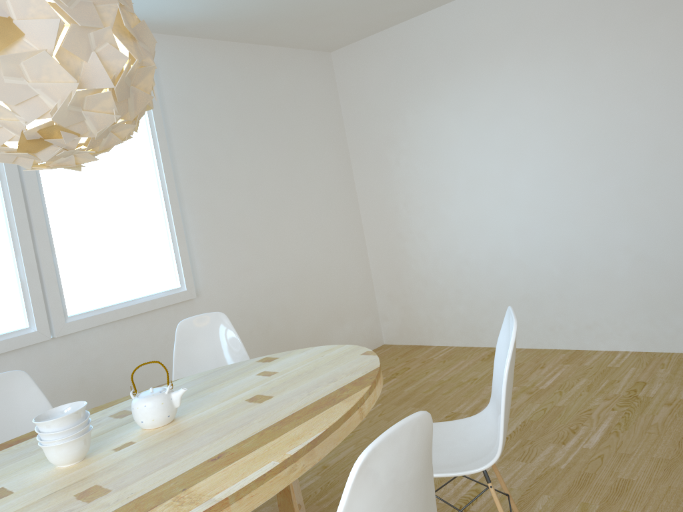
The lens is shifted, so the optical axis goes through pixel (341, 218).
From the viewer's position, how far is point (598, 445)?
278 cm

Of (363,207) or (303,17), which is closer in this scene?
(303,17)

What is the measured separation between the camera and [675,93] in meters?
3.62

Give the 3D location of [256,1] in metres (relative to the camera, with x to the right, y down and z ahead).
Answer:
(-0.54, -1.38, 3.74)

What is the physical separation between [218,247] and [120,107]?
8.57ft

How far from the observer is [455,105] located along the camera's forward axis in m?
4.60

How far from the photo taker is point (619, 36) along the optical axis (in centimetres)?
377

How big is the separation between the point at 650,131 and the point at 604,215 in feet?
2.01

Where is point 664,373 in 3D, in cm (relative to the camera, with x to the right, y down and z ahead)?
(192, 92, 351)

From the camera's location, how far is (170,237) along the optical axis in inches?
153

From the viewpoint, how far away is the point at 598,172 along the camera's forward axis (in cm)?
398

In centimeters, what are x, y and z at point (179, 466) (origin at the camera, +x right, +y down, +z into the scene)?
(-44, 67, 159)

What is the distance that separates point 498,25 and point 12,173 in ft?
10.9

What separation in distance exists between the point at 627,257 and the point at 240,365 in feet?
8.97

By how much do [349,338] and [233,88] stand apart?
7.50 ft

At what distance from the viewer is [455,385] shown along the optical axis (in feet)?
13.1

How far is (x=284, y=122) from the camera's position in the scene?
4801 mm

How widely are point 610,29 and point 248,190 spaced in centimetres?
271

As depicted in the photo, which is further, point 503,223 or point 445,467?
point 503,223

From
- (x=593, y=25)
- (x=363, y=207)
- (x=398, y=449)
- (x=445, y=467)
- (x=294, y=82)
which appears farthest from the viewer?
(x=363, y=207)

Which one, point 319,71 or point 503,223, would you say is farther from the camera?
point 319,71

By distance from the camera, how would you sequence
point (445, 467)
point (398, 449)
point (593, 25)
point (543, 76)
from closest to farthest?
point (398, 449) → point (445, 467) → point (593, 25) → point (543, 76)

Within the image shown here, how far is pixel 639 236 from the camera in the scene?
3.87 metres
